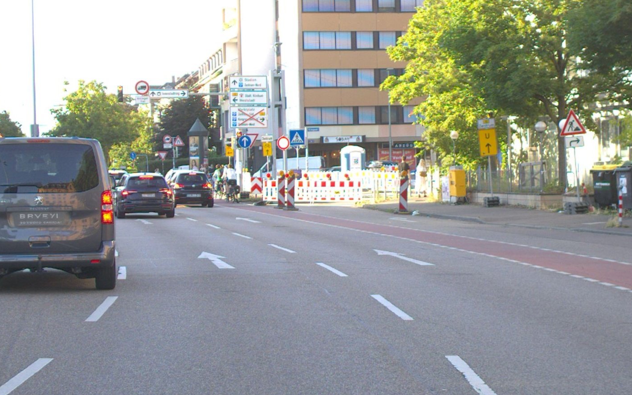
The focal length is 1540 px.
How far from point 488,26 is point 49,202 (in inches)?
1294

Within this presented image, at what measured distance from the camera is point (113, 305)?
657 inches

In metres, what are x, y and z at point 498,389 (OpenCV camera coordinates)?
(1.25, 1.30, 10.48)

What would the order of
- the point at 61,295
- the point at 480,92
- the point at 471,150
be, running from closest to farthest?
the point at 61,295, the point at 480,92, the point at 471,150

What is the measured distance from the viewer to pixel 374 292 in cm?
1848

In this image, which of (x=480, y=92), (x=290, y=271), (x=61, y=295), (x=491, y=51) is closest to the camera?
(x=61, y=295)

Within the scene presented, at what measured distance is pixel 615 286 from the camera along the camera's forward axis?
63.1 ft

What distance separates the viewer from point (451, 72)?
55.9 m

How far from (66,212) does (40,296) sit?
39.6 inches

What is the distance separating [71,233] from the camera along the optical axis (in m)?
17.9

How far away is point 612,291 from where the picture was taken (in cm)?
1846

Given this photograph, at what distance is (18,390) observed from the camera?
10441mm

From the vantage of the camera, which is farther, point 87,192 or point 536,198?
point 536,198

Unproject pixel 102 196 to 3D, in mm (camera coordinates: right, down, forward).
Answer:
(-2513, -6, 18070)

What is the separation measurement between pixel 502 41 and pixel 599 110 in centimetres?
651

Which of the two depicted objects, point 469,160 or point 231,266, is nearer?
point 231,266

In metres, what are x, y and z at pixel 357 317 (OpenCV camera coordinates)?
(0.42, 1.20, 15.47)

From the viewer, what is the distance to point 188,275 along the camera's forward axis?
2135 centimetres

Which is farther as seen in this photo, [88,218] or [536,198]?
[536,198]

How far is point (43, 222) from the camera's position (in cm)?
1790

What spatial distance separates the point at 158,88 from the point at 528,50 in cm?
3251

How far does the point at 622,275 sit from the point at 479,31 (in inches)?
1157

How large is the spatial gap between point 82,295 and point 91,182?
1.34 m
